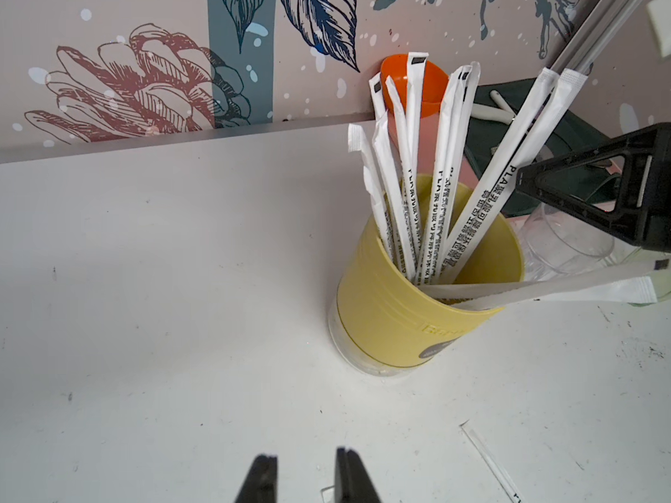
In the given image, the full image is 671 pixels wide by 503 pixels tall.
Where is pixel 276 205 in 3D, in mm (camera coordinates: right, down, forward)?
(-75, -52, 454)

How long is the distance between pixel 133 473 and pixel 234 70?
0.442m

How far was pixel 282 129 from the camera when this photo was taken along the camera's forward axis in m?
0.545

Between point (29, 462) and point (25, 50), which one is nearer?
point (29, 462)

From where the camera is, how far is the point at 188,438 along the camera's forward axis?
11.84 inches

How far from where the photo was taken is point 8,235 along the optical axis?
0.348 metres

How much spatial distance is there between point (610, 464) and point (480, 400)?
137 mm

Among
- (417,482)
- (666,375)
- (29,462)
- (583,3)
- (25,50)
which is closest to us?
(29,462)

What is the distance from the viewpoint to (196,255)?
390 mm

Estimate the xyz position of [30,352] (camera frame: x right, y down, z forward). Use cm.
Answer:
(-26.4, 8.2, 30.1)

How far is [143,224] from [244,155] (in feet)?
0.511

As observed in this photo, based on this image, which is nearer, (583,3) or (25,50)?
(25,50)

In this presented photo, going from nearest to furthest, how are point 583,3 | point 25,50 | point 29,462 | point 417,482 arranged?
point 29,462 → point 417,482 → point 25,50 → point 583,3

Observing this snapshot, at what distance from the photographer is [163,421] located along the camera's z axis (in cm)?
30.2

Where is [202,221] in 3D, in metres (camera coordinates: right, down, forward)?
(-0.153, -0.032, 0.414)

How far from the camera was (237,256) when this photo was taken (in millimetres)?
403

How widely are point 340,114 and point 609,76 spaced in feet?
1.615

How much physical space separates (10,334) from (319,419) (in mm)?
281

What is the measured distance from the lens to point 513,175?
28.7 cm

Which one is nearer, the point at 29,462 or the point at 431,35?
the point at 29,462

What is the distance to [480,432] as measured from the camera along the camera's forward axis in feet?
1.215

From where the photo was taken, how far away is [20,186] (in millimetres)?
379

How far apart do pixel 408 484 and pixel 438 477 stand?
0.030m
